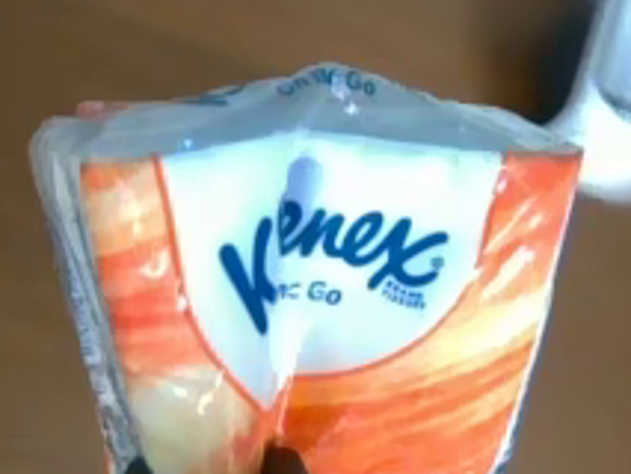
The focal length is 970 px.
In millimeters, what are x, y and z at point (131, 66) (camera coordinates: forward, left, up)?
(508, 99, 92)

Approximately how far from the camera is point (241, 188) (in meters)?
0.09

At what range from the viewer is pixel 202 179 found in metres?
0.09

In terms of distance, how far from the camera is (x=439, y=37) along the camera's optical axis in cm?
61.4

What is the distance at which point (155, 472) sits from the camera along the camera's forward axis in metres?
0.09

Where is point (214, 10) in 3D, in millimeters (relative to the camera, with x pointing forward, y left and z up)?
(537, 58, 129)

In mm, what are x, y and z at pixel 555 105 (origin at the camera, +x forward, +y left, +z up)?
(653, -158, 89)

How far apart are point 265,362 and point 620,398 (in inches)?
23.35

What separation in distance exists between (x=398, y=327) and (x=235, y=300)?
0.02 m

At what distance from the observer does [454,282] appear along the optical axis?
9.9 cm

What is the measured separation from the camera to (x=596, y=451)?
626 millimetres

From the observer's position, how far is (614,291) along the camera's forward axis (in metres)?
0.65

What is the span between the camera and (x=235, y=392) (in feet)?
0.29

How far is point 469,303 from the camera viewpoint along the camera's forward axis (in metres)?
0.10
